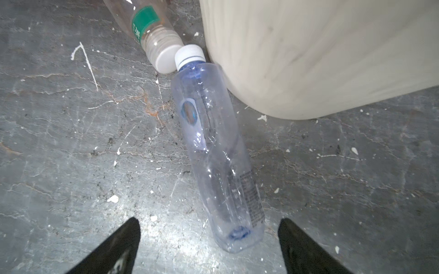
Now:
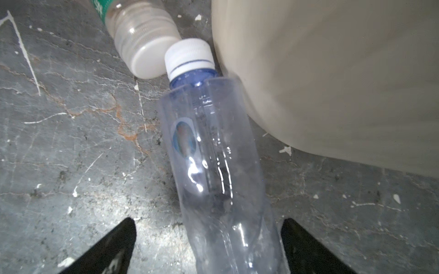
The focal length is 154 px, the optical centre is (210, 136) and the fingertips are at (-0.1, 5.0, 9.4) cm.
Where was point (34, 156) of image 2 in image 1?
[93, 129]
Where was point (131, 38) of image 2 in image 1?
[155, 47]
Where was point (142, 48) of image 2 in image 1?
[161, 52]
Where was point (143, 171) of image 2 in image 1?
[162, 136]
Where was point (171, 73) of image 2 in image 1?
[178, 65]
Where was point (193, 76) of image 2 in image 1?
[191, 65]
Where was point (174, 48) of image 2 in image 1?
[180, 51]
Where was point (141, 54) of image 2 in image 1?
[161, 56]
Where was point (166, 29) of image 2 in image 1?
[175, 41]
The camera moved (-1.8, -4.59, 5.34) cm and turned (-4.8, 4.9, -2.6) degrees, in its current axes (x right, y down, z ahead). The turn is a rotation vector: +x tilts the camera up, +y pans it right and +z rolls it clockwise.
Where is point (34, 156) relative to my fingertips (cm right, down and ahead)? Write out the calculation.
Same point in image 1: (93, 129)
Lens distortion: small
With the camera's turn undone = (93, 129) rotated by (4.8, -4.9, 2.6) degrees = (70, 109)
Parallax in y = 109 - 156 = -47 px
Pixels from centre = 109 - 136 = -27 px
Depth = (focal length · move down - pixels from centre · move ahead) / parallax = (154 · (-4.59) - (-27) · 5.34) / (-47) = (-706.86 - (-144.18)) / (-47) = -562.68 / (-47) = 12.0 cm
Right of the camera ≈ -13.7 cm
Down from the camera ≈ 1.4 cm
From the fingertips = (right, down, depth) - fingertips = (-13.7, 1.4, 12.0) - (-0.1, 5.0, 9.4) = (-13.6, -3.6, 2.6) cm
Is that point where the fingertips would close? no
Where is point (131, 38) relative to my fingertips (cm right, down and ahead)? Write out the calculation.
Same point in image 1: (155, 47)
Lens distortion: small, but non-square pixels can throw off triangulation
Depth by eye ≈ 8.6 cm
Right of the camera ≈ -4.4 cm
Down from the camera ≈ -5.2 cm
From the fingertips = (right, down, depth) - fingertips = (-4.4, -5.2, 8.6) - (-0.1, 5.0, 9.4) = (-4.3, -10.2, -0.8) cm
Is that point where the fingertips would close? no
